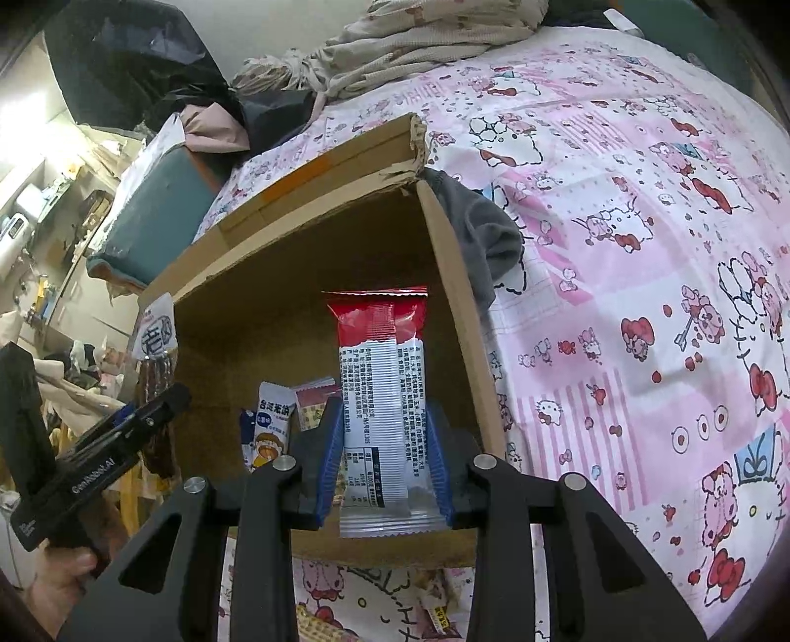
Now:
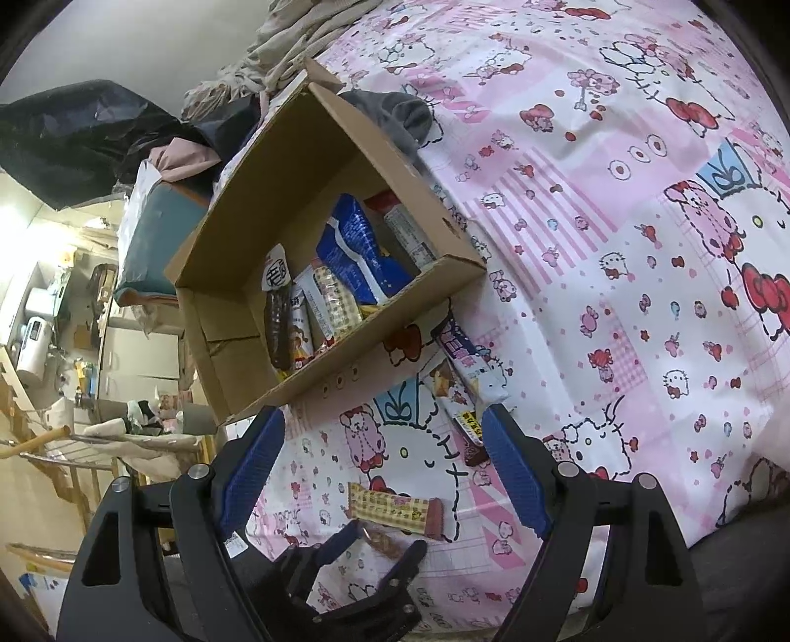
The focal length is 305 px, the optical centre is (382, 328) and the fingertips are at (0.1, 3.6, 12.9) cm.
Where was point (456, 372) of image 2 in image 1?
[443, 576]
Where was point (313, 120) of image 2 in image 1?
[397, 215]
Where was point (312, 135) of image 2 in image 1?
[386, 223]
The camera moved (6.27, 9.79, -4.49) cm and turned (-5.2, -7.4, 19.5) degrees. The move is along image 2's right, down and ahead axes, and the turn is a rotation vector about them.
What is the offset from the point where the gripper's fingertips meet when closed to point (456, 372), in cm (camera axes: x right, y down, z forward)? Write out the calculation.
Match in image 1: (443, 576)
Lens distortion: too large to triangulate
Depth: about 20.3 cm
Right of the camera: about 5.1 cm
Down from the camera: about 3.0 cm
Offset = (right, down, depth) - fingertips = (5.1, 3.0, 20.3) - (0.1, 3.6, 12.9) = (5.0, -0.6, 7.4) cm
Between the fingers? no
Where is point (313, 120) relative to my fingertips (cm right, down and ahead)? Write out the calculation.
Match in image 1: (397, 215)
Lens distortion: too large to triangulate
Depth: about 20.8 cm
Right of the camera: about -5.8 cm
Down from the camera: about -17.5 cm
Offset = (right, down, depth) - fingertips = (-5.8, -17.5, 20.8) - (0.1, 3.6, 12.9) = (-5.9, -21.1, 7.9) cm
Between the fingers? no
